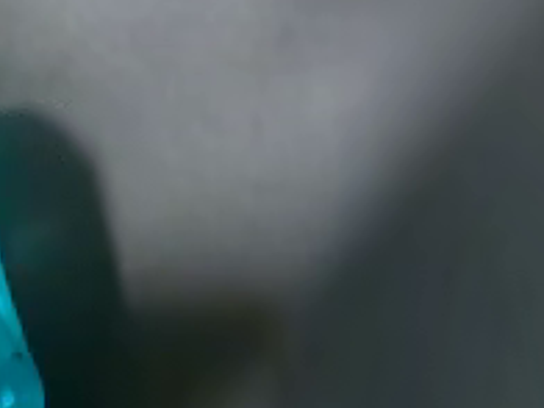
Pixel [298, 384] sits 12.9 cm from the camera.
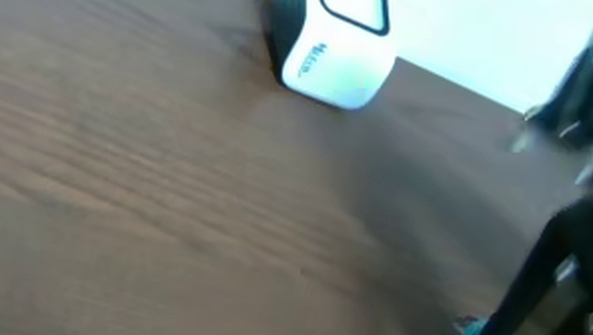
Pixel [365, 309] sits 39.9 cm from the camera.
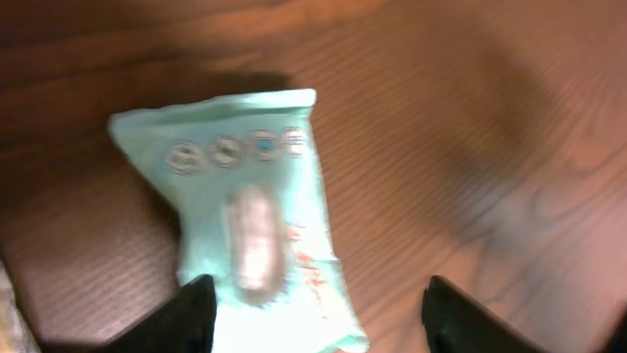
Pixel [503, 135] sits 25.7 cm from the camera.
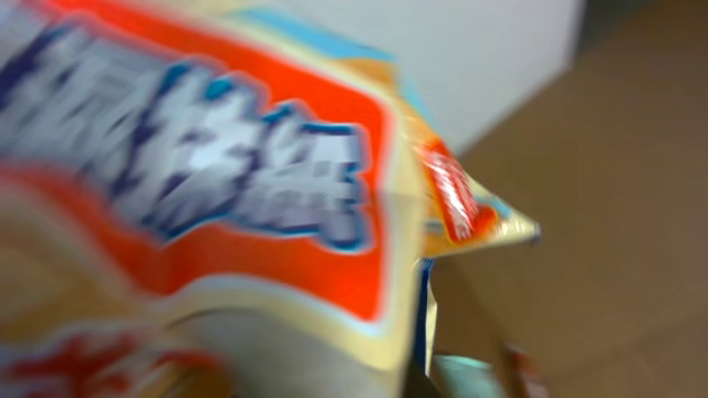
Pixel [579, 266] sits 58.6 cm from the camera.
